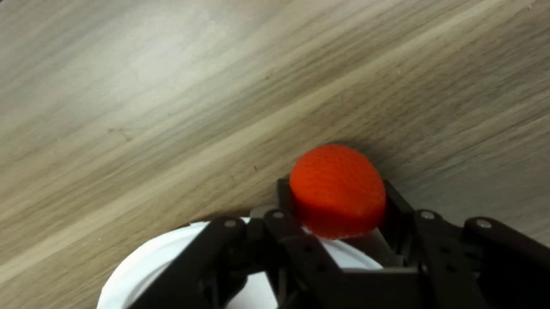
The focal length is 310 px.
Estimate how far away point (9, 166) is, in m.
0.194
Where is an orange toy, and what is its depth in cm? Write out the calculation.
Pixel: (337, 185)
Endpoints: (329, 145), (346, 237)
Apparent span = √((346 − 329)² + (237 − 145)²) = 94 px
True span ≈ 4.4 cm
Distance from the camera = focal length × true span / apparent span = 310 × 4.4 / 94 = 14.5 cm
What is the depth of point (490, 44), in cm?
14.6
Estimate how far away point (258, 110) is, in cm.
16.7
